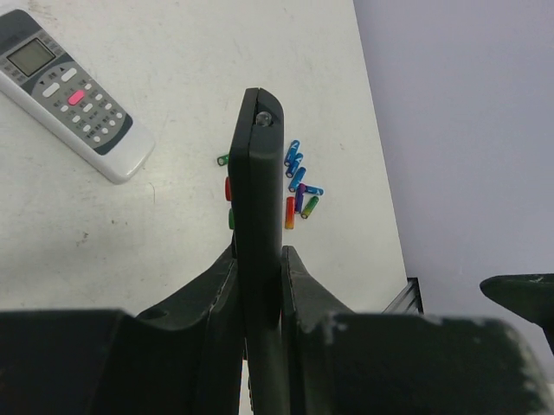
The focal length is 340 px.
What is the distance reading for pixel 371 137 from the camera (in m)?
0.70

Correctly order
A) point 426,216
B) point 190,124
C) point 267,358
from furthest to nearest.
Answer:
1. point 426,216
2. point 190,124
3. point 267,358

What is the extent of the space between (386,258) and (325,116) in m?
0.31

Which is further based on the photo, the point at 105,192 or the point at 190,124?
the point at 190,124

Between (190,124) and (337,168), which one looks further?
(337,168)

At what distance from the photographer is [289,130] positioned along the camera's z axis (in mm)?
477

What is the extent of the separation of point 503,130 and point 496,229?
0.19 metres

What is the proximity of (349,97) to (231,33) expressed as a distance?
0.971 feet

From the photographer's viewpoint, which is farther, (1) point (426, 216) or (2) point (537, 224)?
(1) point (426, 216)

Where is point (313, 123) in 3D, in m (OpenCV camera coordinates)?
(0.060, -0.137, 0.528)

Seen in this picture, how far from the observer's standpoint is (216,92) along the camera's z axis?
1.240 feet

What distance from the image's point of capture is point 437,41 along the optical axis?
660 millimetres

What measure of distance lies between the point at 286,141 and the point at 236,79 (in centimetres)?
10.8

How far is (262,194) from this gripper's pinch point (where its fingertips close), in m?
0.07

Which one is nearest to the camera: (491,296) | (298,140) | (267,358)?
(267,358)

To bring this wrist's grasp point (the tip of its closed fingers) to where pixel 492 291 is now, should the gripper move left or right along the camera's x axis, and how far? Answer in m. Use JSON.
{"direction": "right", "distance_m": 0.130}

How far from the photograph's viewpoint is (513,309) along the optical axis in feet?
0.67

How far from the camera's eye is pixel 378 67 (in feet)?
2.42

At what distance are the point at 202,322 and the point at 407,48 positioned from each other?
0.78 m

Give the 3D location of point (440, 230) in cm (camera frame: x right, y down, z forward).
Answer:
(35.3, 4.1, 72.5)

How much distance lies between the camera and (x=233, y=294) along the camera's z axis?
3.70 inches

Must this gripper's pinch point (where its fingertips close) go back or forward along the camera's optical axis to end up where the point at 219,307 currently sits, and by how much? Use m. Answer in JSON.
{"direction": "back", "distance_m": 0.069}

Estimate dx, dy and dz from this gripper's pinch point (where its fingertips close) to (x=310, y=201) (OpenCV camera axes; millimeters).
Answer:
(55, -31, 336)

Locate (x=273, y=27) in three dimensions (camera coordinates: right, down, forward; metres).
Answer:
(-0.003, -0.259, 0.475)

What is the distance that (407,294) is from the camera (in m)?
0.74

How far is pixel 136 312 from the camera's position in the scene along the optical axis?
11.03 inches

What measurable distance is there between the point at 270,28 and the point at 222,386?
49.2 cm
